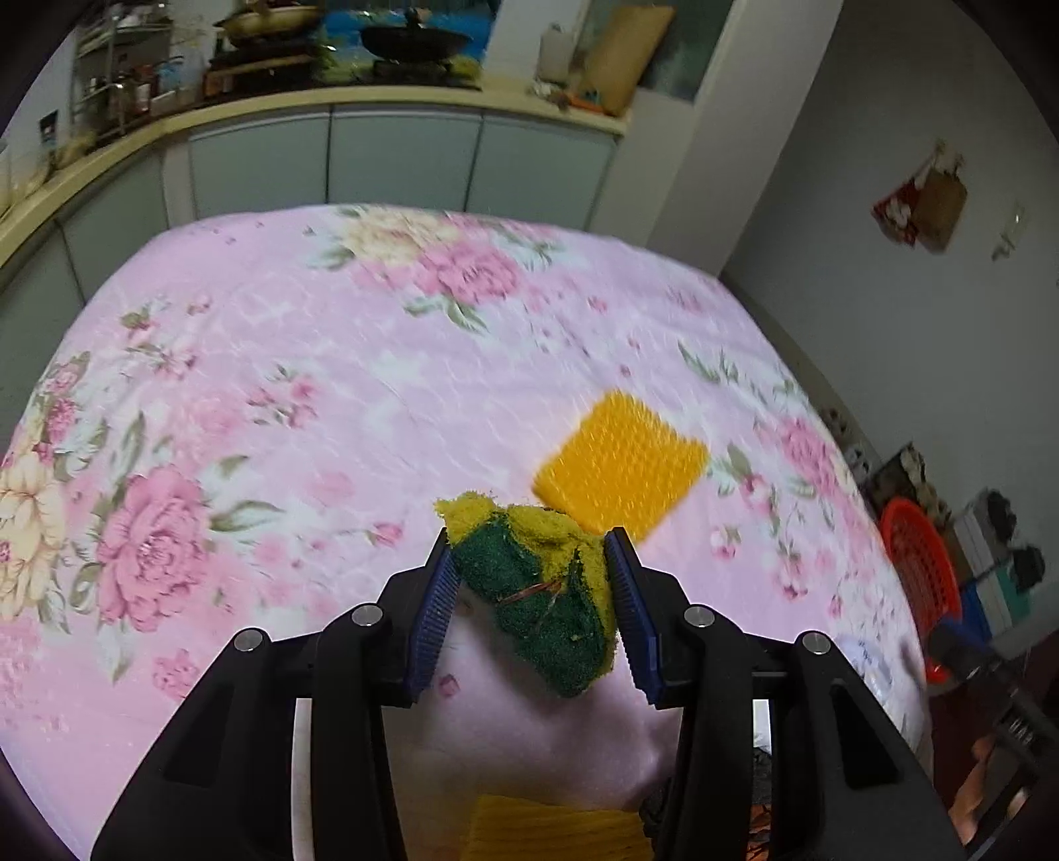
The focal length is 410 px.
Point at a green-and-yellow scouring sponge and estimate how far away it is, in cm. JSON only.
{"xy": [527, 560], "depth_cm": 11.0}
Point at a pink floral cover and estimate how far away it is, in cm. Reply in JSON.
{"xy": [240, 440], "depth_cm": 16.3}
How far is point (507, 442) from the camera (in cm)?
20.4
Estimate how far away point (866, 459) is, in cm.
139.1
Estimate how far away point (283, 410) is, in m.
0.180
